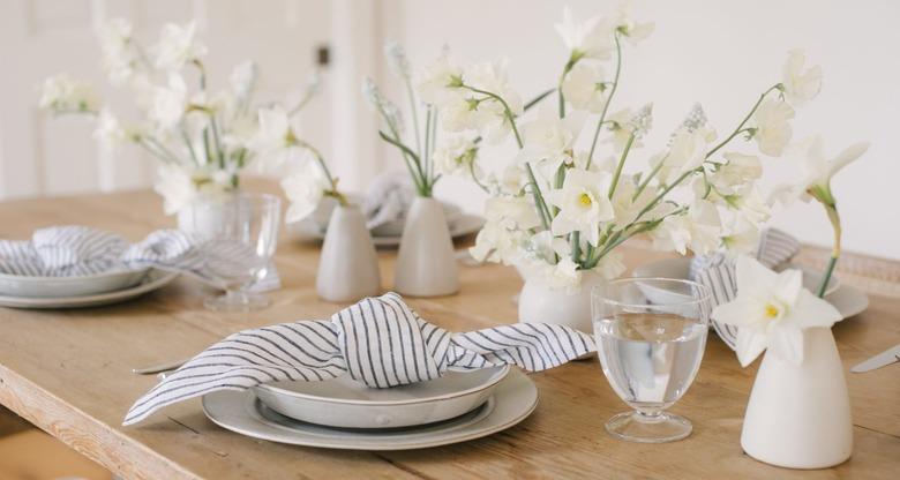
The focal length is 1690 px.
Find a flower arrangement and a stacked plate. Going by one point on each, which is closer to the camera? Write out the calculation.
Flower arrangement: at (591, 171), depth ≈ 150.4 cm
Stacked plate: at (379, 410), depth ≈ 133.4 cm
Depths: 133.4 < 150.4
Answer: stacked plate
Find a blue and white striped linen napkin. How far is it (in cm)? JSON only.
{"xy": [359, 351], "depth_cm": 141.3}
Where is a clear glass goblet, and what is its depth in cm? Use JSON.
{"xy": [650, 351], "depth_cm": 133.1}
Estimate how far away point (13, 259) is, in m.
1.86
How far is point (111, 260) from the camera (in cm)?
186.9
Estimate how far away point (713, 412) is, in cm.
143.6
